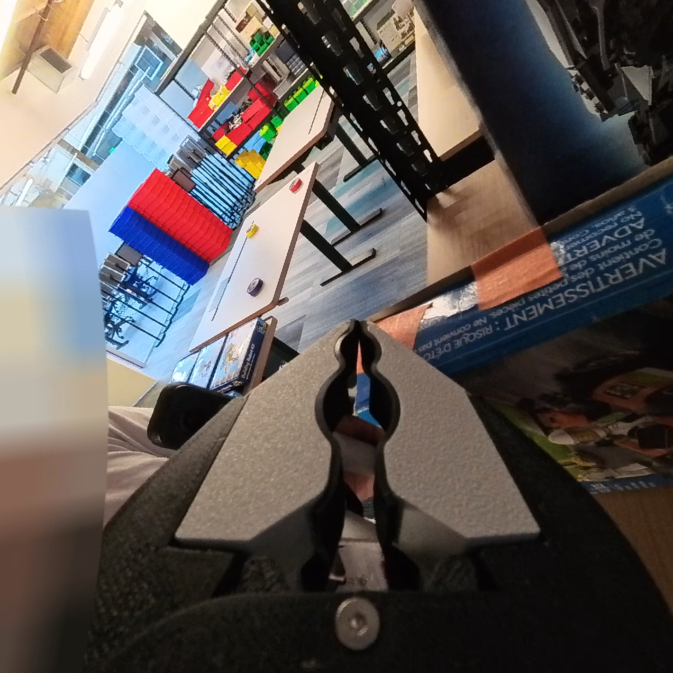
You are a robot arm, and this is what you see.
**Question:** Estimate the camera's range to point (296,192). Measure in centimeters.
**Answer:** 241.6 cm

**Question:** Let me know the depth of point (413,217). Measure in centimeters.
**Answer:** 280.5 cm

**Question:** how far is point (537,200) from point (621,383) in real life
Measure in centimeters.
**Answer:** 15.0 cm

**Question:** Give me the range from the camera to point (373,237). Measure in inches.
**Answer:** 120.2 in

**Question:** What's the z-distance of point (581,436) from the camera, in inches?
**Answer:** 5.7 in

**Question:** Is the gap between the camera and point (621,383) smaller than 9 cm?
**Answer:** No

